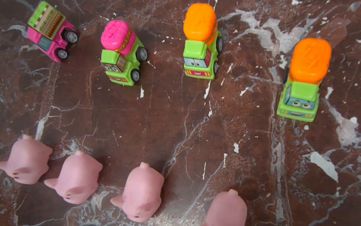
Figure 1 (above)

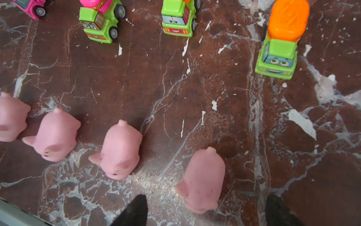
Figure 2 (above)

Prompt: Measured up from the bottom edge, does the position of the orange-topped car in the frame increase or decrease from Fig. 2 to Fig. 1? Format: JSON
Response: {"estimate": "decrease"}

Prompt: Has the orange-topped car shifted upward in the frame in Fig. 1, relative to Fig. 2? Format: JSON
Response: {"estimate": "no"}

